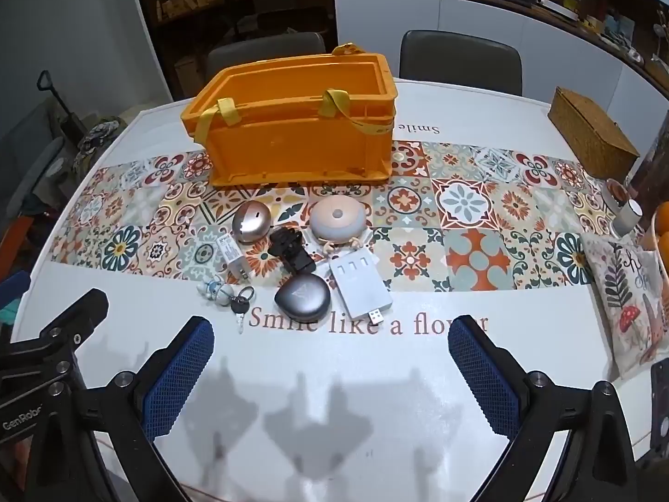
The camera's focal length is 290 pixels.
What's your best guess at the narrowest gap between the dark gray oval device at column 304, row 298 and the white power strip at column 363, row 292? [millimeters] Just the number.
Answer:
13
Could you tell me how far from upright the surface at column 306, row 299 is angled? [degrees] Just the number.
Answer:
84
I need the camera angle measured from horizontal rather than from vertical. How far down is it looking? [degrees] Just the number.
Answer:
57
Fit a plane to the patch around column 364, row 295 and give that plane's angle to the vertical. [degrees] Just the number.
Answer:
90
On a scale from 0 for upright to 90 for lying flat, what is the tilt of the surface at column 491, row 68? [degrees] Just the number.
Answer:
21
